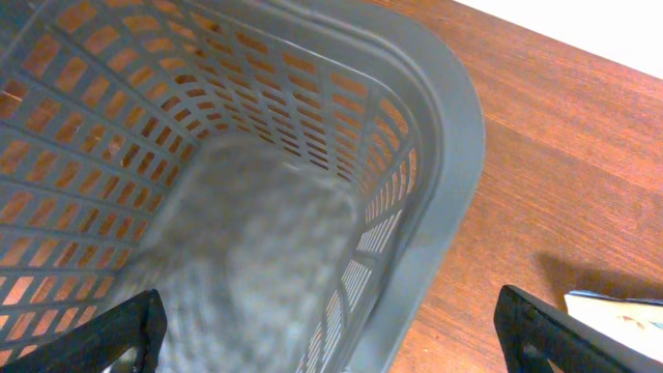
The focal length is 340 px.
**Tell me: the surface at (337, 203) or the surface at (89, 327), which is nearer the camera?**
The surface at (89, 327)

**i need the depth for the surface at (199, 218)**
16.0 inches

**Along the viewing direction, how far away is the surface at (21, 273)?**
11.1 inches

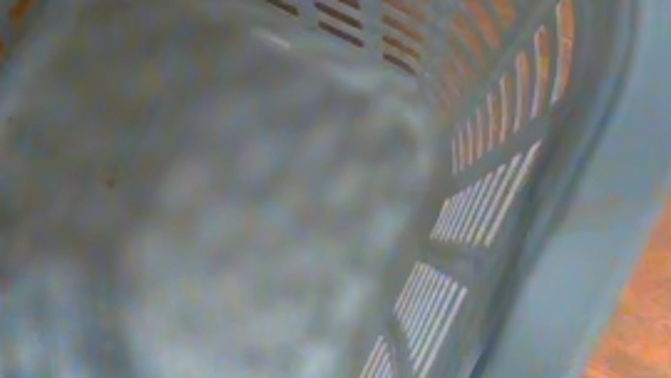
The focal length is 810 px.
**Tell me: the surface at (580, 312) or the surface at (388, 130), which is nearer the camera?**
The surface at (580, 312)

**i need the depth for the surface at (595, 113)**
5.5 inches

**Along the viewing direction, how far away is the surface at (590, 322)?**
5.3 inches

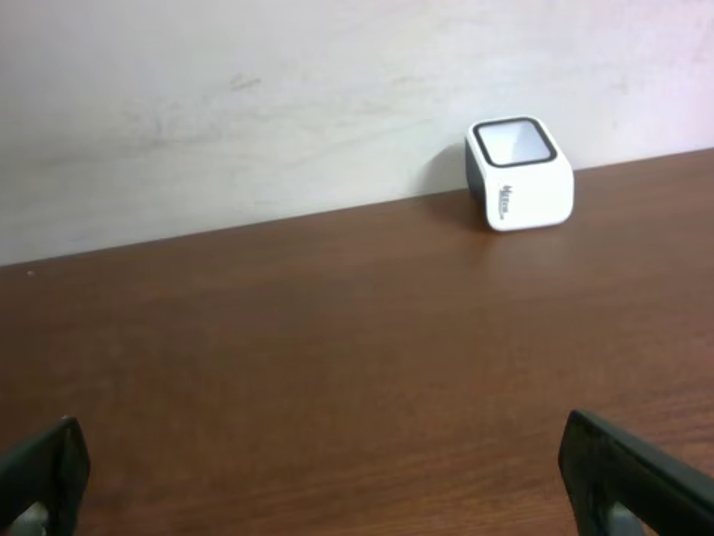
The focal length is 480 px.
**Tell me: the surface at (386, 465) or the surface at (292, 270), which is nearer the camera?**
The surface at (386, 465)

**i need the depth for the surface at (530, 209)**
20.3 inches

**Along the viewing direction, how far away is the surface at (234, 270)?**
20.6 inches

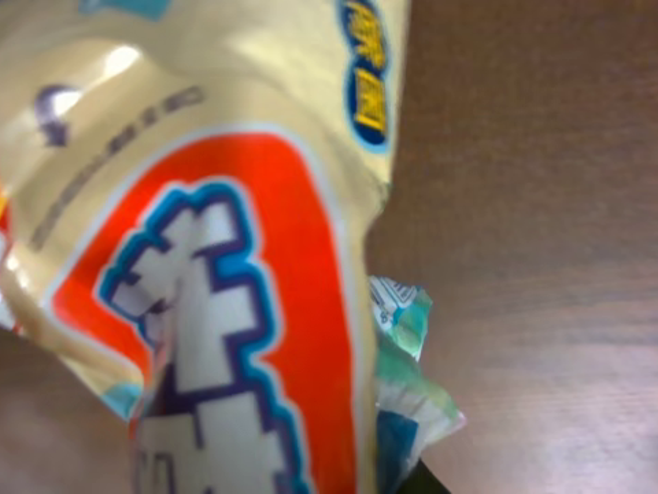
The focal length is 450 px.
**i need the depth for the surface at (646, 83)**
7.3 inches

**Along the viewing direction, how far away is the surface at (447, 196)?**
7.4 inches

